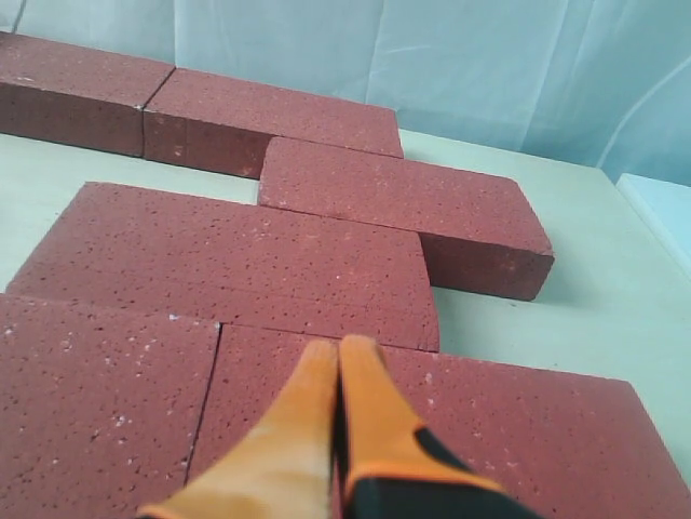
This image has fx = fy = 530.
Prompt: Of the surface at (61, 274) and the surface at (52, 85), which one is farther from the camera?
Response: That would be the surface at (52, 85).

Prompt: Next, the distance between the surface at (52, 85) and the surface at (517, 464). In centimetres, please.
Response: Roughly 48.1 cm.

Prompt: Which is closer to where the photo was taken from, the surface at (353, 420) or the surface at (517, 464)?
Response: That's the surface at (353, 420).

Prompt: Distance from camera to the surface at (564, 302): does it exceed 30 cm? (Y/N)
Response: Y.

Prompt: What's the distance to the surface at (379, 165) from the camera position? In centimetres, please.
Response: 48.1 cm, roughly.

